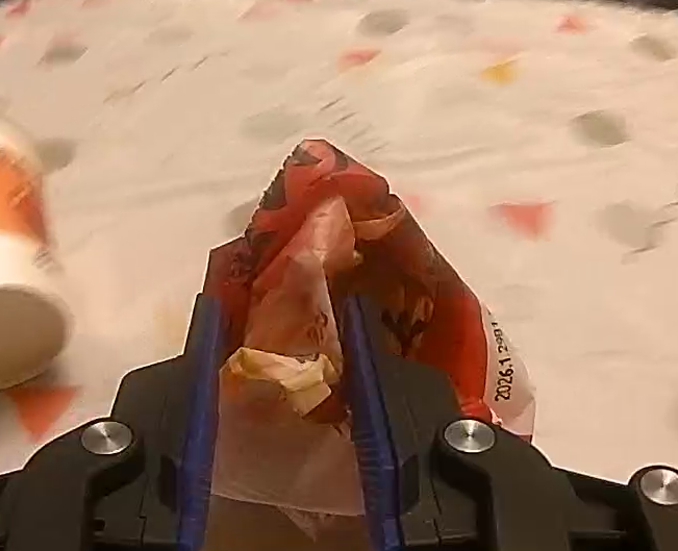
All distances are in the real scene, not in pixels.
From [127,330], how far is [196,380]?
0.442 feet

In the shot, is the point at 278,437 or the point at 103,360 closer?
the point at 278,437

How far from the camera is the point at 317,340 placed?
0.118 metres

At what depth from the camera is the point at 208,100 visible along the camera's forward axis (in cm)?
34.1

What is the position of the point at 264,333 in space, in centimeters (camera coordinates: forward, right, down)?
(11.8, -1.4, 1.1)

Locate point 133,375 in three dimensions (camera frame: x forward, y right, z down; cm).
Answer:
(9.7, -3.2, 1.6)

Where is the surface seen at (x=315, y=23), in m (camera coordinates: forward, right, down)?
(0.414, -0.015, -0.170)

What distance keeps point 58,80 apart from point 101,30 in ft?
0.254

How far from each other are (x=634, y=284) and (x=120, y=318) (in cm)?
19.6

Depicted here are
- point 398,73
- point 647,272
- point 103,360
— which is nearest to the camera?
point 103,360

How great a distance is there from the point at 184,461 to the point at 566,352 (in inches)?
6.57

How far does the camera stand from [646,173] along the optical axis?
0.960ft

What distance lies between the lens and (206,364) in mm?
101

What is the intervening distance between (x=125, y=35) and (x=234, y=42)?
0.084 metres

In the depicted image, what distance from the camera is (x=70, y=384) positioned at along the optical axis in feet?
0.661

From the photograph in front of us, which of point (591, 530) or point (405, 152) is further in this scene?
point (405, 152)

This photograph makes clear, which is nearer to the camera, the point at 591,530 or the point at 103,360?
the point at 591,530

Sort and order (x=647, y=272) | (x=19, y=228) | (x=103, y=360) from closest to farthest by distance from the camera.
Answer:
(x=19, y=228) < (x=103, y=360) < (x=647, y=272)

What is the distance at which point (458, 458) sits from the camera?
0.260 ft

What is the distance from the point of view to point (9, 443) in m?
0.182

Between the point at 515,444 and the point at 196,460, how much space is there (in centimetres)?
4.2

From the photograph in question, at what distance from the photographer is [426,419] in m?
0.091

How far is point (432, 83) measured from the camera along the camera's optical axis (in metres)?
0.352
